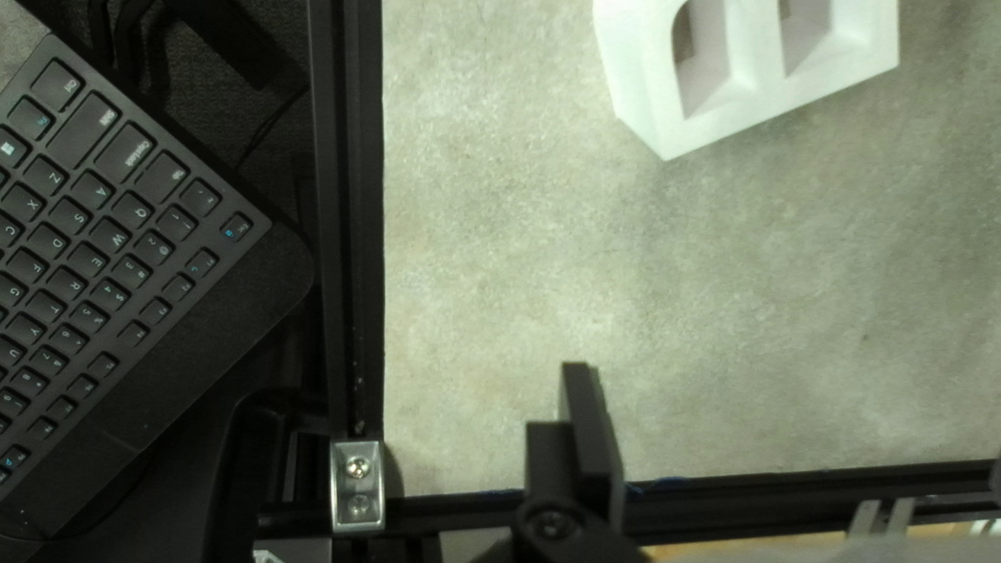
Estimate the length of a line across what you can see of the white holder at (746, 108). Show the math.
True span: about 7.0 cm
Edges: (604, 76), (874, 76)
Span in the image = 874 - 604 = 270 px
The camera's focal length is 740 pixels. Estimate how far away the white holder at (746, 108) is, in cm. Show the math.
Distance = focal length * true span / span in the image = 740 * 7.0 / 270 = 19.2 cm
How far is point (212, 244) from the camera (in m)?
0.391
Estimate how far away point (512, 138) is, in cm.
22.4
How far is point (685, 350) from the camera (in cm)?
28.1
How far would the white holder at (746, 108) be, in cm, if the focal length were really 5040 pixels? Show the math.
Distance = focal length * true span / span in the image = 5040 * 7.0 / 270 = 130.7 cm
